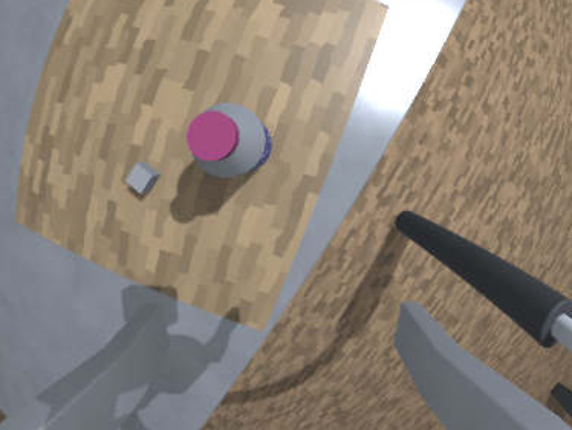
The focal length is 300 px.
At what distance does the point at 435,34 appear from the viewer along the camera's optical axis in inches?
10.82

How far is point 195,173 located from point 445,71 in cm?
110.6

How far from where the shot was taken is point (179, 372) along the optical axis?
1.187 ft

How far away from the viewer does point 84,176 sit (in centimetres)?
31.0

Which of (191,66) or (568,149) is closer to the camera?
(191,66)

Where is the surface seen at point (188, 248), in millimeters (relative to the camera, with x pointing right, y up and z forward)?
(-109, -37, 324)

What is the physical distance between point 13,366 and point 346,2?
2.793ft

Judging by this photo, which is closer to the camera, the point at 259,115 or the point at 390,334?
the point at 259,115

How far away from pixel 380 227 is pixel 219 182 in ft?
2.917

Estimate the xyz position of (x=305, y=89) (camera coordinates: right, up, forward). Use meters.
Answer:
(0.020, 0.129, 0.290)

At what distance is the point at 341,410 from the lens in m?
1.265

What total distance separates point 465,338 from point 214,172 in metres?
1.472

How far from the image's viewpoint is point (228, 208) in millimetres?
315

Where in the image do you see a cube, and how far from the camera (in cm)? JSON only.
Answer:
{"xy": [143, 178], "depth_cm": 28.6}

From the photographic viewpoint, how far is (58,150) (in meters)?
0.304

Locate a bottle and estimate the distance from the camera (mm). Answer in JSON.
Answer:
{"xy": [222, 138], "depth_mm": 169}

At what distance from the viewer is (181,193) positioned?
31.3 cm

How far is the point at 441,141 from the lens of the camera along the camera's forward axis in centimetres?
102.2

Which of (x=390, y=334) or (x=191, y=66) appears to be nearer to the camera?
(x=191, y=66)
